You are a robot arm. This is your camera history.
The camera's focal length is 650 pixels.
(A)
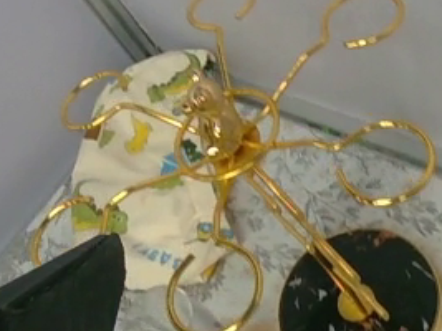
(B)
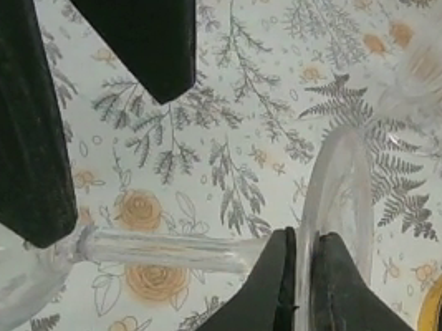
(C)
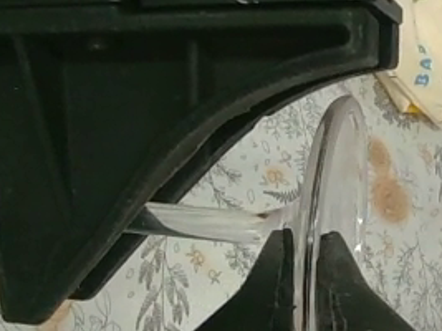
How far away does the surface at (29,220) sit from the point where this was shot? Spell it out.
one hundred sixty-nine millimetres

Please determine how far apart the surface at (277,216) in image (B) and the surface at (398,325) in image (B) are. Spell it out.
three hundred sixty-nine millimetres

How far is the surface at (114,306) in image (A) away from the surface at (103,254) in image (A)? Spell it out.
fifteen millimetres

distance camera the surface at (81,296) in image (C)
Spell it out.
one hundred ninety-two millimetres

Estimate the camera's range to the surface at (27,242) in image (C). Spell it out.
one hundred seventy millimetres

